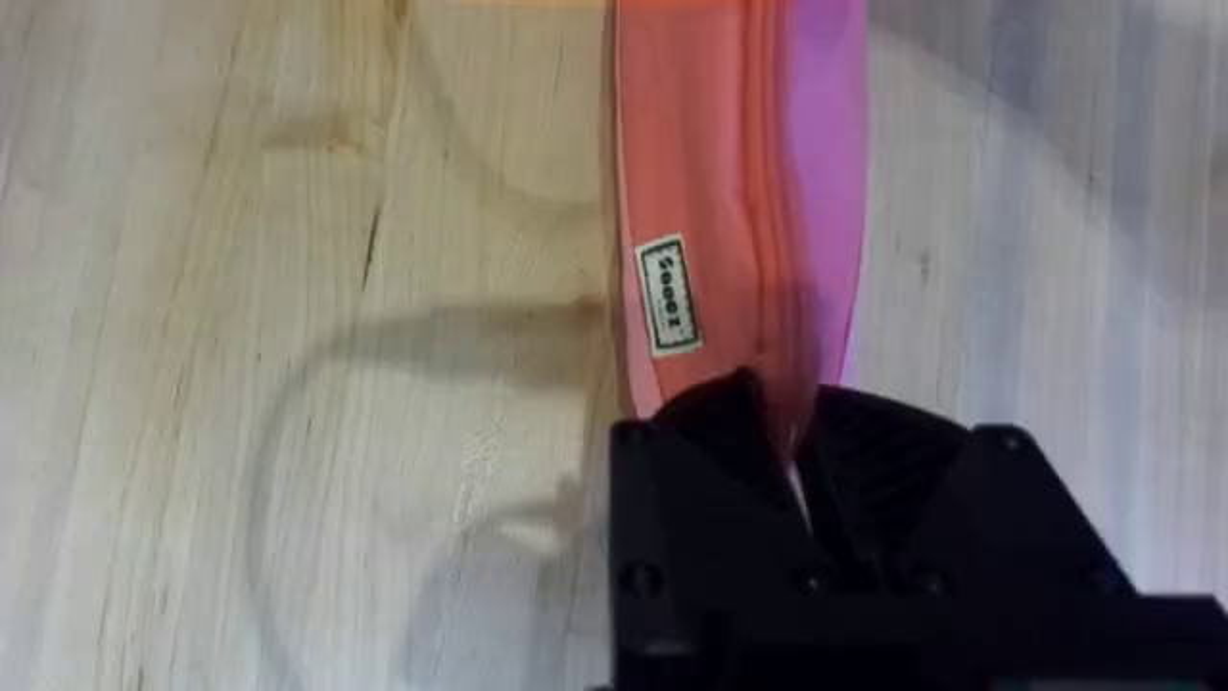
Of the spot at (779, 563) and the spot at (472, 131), the spot at (779, 563) is higher.
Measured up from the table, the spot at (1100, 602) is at 0.181 m.
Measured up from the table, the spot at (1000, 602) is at 0.179 m.
